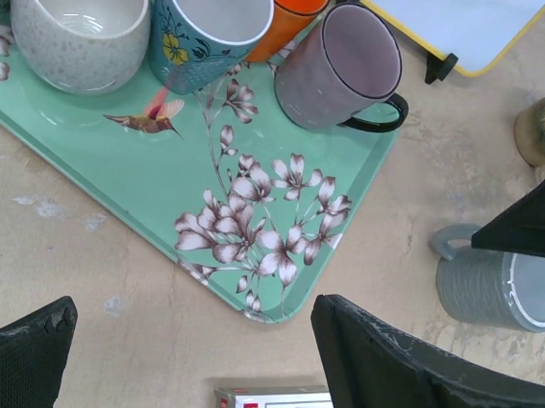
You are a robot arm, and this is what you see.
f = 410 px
With col = int(2 * x / width), which index would the grey ribbed mug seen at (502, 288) get, column 0 or column 1?
column 1
Does hugging the left side of the frame give less or more clearance from the grey ribbed mug than hugging the right side?
more
